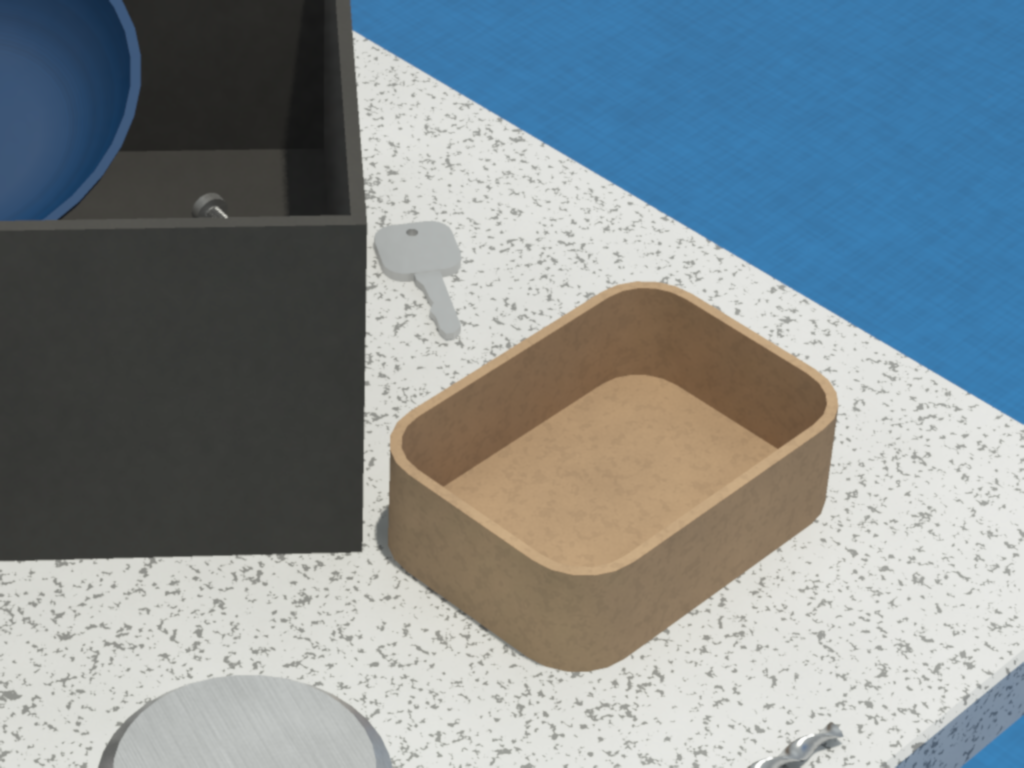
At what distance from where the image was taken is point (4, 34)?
99.9 cm

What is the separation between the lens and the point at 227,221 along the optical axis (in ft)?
2.885

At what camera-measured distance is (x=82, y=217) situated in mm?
1070

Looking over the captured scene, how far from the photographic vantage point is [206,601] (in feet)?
3.083

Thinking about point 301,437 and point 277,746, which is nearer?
point 277,746

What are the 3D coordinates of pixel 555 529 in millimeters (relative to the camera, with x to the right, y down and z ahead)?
(13, 43, 964)

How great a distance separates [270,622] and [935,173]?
1600mm

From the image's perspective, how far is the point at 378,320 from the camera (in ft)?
3.413

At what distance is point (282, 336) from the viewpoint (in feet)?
2.964

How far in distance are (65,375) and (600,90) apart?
5.435 feet

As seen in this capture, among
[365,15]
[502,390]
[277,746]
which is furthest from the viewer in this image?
[365,15]

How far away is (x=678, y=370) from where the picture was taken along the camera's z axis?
1013 millimetres

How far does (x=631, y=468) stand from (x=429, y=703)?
0.374 feet

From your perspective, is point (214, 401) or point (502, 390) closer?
point (214, 401)

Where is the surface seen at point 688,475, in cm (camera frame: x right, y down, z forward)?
(5.3, 2.7, 98.5)

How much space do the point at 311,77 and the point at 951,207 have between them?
1409mm

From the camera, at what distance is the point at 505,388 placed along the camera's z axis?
3.201 feet

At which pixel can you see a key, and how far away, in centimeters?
(423,265), 105.7 centimeters
